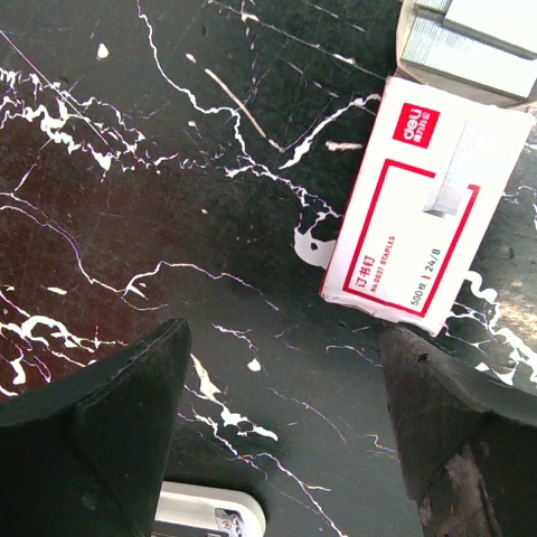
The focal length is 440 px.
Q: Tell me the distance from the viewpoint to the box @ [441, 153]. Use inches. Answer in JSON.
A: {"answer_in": 4.6}
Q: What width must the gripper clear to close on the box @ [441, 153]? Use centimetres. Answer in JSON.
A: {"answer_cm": 3.9}
